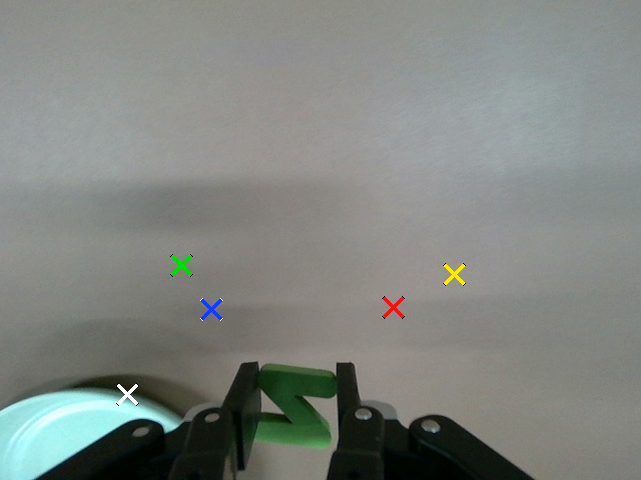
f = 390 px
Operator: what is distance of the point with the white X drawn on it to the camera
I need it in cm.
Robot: I'd estimate 26.1 cm.
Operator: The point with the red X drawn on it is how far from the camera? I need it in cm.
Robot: The depth is 25.7 cm.
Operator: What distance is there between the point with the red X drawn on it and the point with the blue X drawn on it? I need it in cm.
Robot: I'd say 12.1 cm.
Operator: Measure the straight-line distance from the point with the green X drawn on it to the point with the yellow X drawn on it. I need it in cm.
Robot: They're about 17.8 cm apart.
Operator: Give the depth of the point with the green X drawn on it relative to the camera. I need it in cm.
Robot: The depth is 25.4 cm.
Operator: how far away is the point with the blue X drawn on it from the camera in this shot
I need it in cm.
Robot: The point with the blue X drawn on it sits about 25.9 cm away.
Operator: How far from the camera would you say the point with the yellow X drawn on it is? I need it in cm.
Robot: About 25.2 cm.
